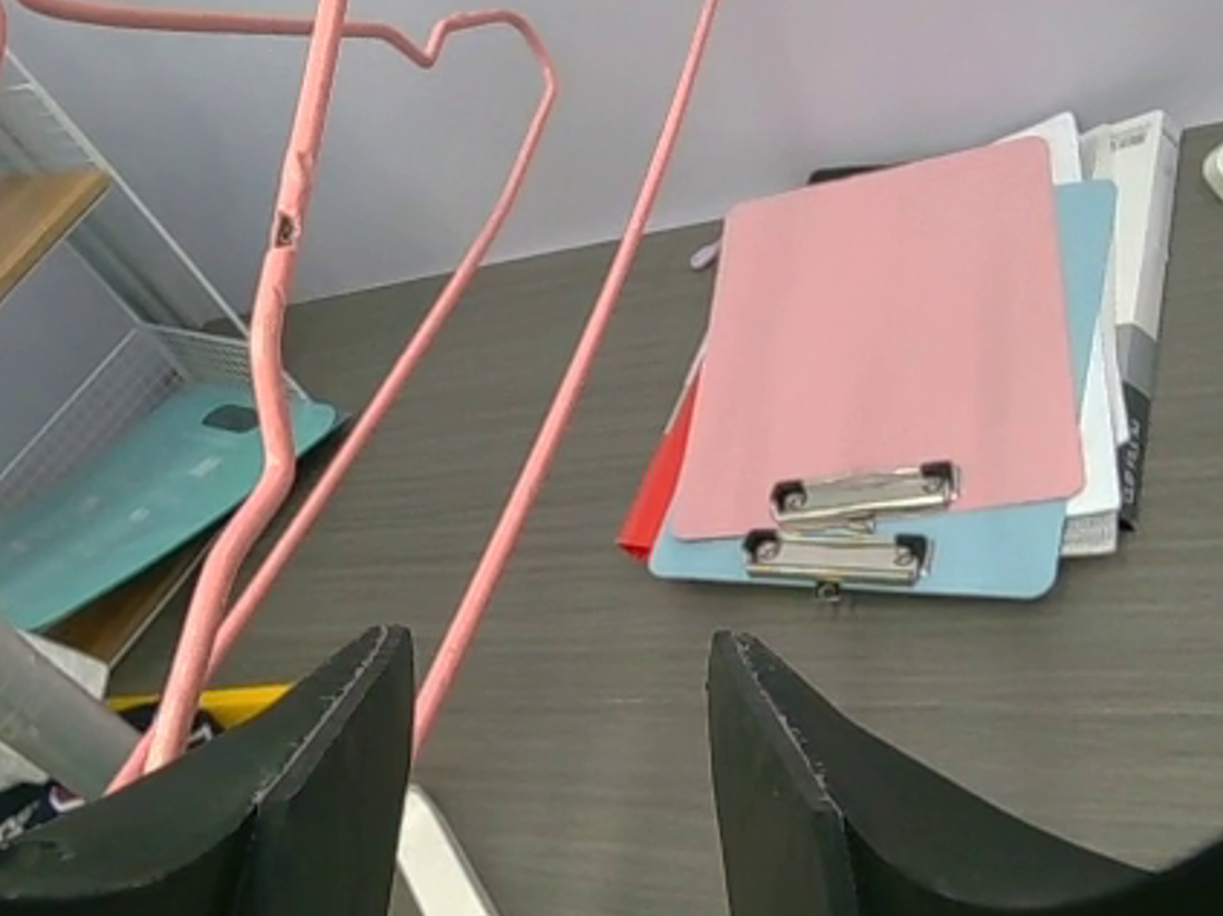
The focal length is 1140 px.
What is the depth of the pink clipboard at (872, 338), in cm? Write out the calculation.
Physical size: about 21.4 cm
Edge pixels: (708, 357), (1064, 317)
Size in pixels = sqrt((1064 - 708)^2 + (357 - 317)^2) = 358 px
Depth = focal length * physical size / size in pixels = 1140 * 21.4 / 358 = 68.1 cm
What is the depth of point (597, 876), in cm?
56.5
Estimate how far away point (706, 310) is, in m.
0.806
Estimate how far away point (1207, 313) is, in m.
0.610
